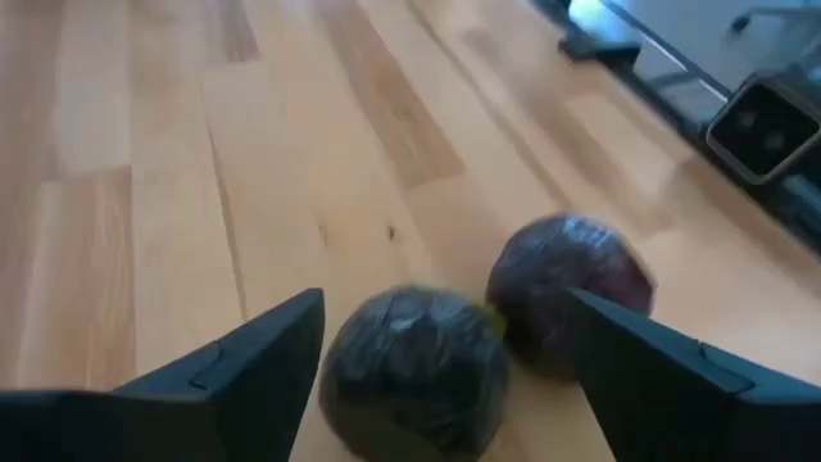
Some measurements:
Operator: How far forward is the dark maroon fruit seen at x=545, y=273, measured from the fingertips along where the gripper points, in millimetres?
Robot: 36 millimetres
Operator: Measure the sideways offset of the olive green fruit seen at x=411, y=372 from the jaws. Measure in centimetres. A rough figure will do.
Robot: left: 1 centimetre
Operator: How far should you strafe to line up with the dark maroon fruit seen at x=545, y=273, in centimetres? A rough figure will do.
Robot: right: 4 centimetres
